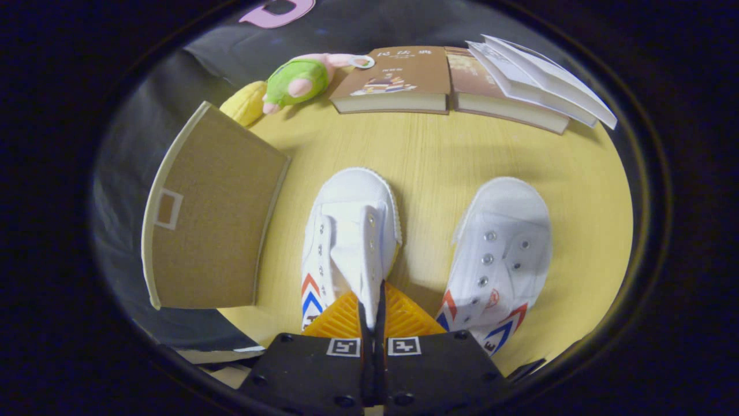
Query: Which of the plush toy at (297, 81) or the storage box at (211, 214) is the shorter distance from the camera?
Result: the storage box
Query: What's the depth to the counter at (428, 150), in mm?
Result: 200 mm
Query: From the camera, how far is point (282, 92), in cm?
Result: 23.5 cm
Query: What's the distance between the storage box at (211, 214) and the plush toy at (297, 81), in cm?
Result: 25.9 cm
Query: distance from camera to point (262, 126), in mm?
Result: 340 mm
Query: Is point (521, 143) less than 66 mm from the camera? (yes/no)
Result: no
